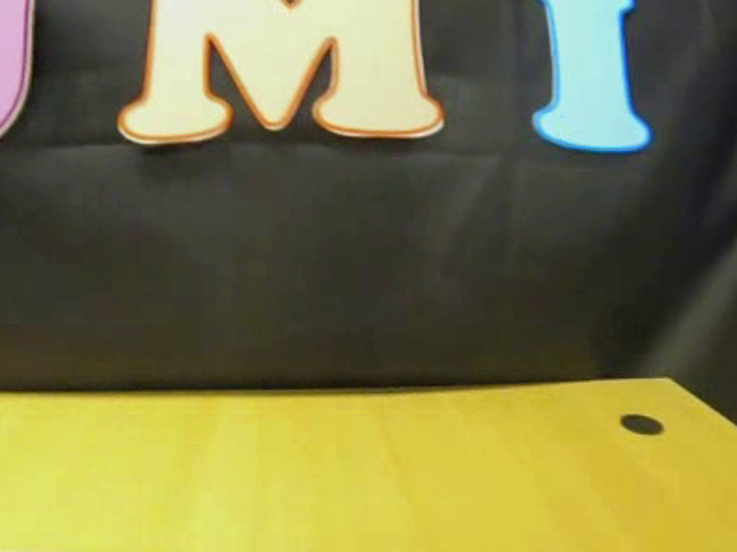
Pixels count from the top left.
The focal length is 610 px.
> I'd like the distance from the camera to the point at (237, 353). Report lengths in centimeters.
approximately 65.9 centimeters
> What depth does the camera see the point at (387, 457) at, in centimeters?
approximately 52.9 centimeters
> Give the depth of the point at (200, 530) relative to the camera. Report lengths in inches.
approximately 15.9 inches
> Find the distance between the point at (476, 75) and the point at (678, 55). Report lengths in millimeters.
approximately 304 millimeters
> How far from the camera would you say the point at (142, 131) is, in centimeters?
approximately 56.5 centimeters
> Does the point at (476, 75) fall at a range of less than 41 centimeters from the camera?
no
